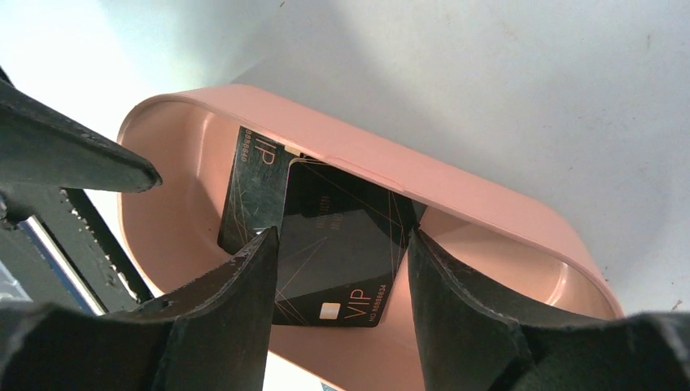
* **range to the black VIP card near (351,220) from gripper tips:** 0.9 cm.
